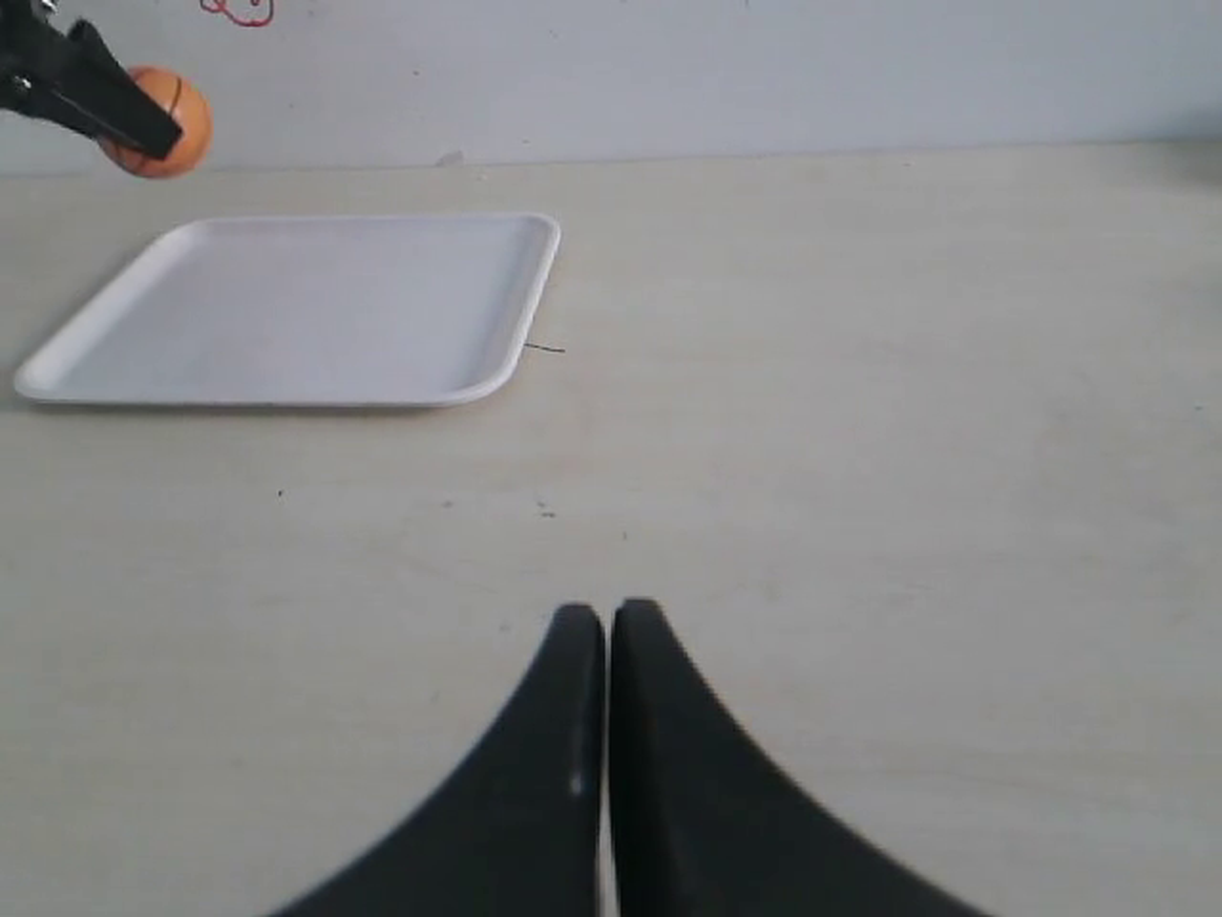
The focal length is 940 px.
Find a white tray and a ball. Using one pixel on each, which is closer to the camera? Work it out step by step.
White tray: pixel (289, 304), depth ~ 52.5 cm
Ball: pixel (188, 123), depth ~ 44.9 cm
Comparison: 44.9 < 52.5
Answer: ball
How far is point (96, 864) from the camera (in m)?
0.272
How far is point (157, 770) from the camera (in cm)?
29.5
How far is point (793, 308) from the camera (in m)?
0.487
